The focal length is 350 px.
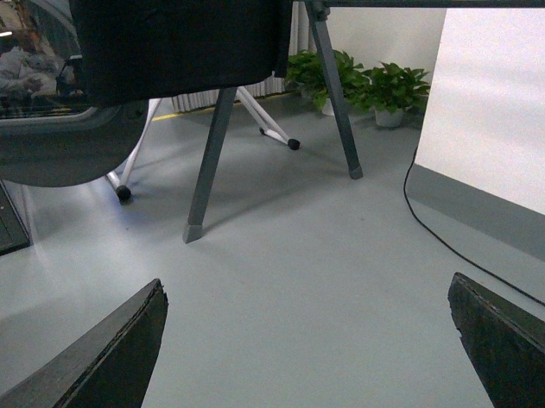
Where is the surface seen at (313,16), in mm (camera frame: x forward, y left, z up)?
(905, -107, 494)

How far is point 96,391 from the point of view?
0.067 m

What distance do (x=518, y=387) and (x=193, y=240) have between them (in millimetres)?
969

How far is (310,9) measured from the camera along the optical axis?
0.894 m

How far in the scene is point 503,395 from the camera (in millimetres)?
80

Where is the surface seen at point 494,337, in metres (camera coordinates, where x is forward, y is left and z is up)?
(0.081, -0.053, -0.032)

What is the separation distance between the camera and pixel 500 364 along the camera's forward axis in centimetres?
8.0

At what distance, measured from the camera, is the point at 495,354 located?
0.082 meters

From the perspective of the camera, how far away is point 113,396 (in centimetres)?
7.2

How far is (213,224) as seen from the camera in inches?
42.42

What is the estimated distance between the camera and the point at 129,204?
46.17 inches

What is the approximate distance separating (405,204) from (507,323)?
1190mm

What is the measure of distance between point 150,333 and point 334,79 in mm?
1041

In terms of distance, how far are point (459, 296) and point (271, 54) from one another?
0.754m

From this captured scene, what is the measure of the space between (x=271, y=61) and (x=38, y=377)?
2.575 feet

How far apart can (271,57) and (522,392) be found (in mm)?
780

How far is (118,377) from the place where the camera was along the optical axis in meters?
0.074

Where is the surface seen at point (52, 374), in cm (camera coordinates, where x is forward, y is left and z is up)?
(6.6, 4.3, -3.3)
